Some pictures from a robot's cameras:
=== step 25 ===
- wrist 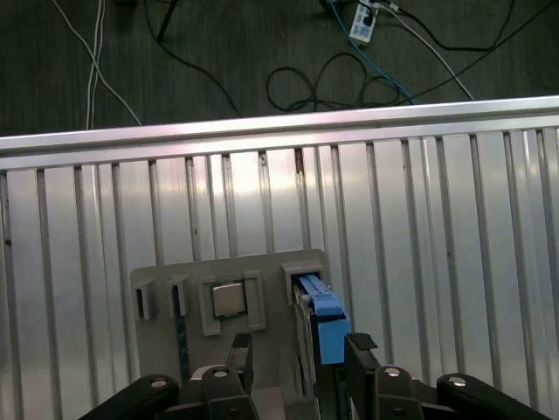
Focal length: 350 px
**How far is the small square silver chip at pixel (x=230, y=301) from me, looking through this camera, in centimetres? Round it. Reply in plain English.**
Depth: 36 centimetres.

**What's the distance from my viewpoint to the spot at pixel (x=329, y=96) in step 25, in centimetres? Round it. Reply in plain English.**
Close to 124 centimetres.

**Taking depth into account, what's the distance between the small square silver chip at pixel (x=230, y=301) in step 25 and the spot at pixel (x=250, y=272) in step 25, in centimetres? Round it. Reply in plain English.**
About 4 centimetres apart.

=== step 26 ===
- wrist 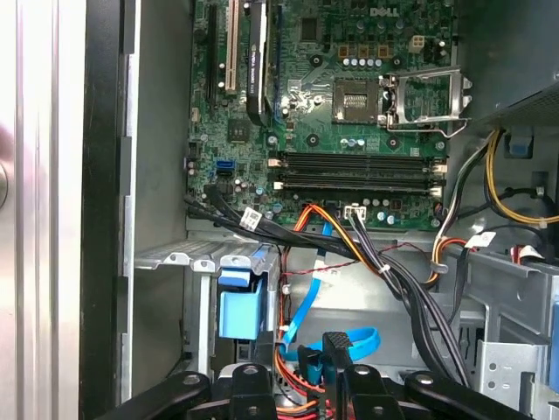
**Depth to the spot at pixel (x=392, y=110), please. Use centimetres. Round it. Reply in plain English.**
32 centimetres, roughly.

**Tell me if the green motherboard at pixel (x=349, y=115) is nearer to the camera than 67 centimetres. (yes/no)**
Yes

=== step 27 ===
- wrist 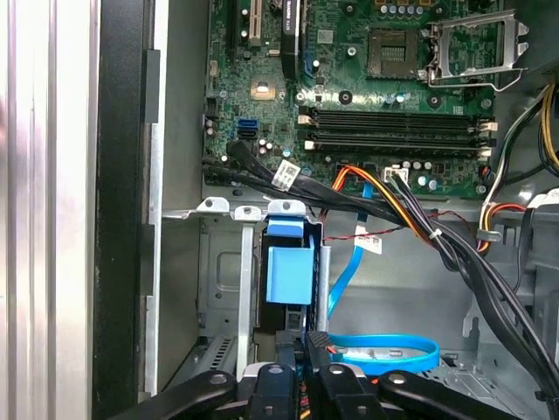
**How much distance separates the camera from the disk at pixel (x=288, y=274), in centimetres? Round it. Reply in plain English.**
16 centimetres.

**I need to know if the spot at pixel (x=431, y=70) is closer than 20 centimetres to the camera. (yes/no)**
No

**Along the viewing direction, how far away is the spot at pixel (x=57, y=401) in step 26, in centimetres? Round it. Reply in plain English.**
The spot at pixel (x=57, y=401) in step 26 sits about 38 centimetres away.

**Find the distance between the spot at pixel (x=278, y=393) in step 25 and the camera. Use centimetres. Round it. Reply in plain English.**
Estimated at 36 centimetres.

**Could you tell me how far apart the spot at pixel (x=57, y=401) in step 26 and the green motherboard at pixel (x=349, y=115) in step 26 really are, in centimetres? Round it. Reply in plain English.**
The distance is about 44 centimetres.

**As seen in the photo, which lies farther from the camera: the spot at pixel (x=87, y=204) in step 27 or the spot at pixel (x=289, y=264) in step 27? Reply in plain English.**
That would be the spot at pixel (x=87, y=204) in step 27.

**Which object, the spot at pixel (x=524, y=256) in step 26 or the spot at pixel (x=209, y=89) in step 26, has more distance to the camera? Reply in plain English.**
The spot at pixel (x=209, y=89) in step 26 is further away.

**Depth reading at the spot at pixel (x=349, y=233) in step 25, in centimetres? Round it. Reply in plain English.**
About 38 centimetres.

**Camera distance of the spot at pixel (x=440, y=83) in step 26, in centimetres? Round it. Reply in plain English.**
The spot at pixel (x=440, y=83) in step 26 sits about 32 centimetres away.

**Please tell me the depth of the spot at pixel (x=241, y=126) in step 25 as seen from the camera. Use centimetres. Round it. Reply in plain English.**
About 38 centimetres.

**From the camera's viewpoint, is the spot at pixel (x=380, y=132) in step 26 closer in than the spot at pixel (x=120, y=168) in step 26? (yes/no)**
No

